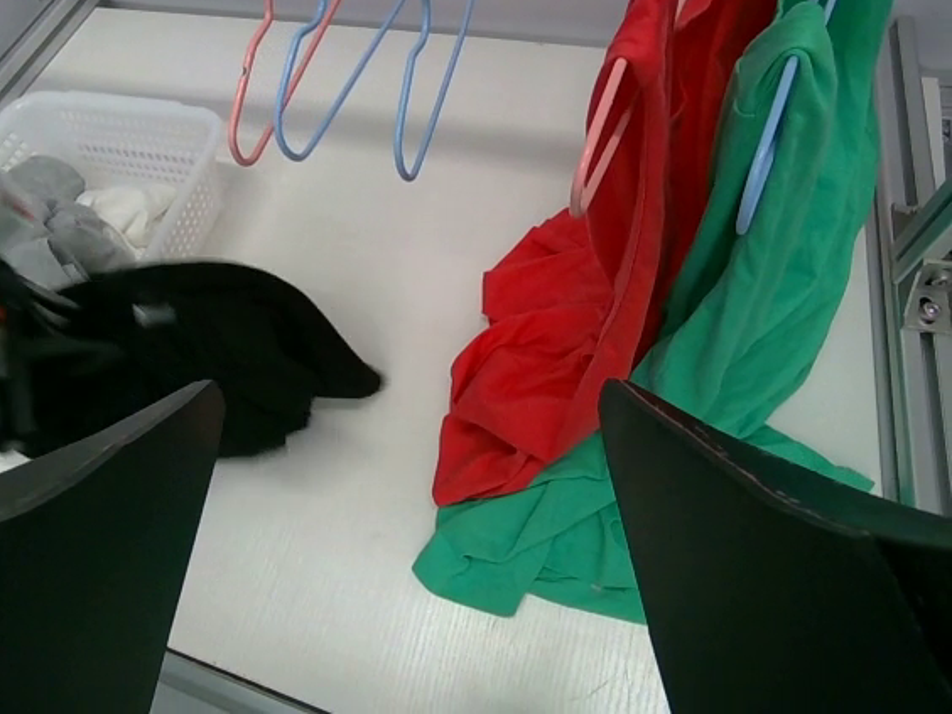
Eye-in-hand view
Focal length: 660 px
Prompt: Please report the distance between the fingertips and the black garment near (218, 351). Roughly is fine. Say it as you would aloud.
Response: twenty-six centimetres

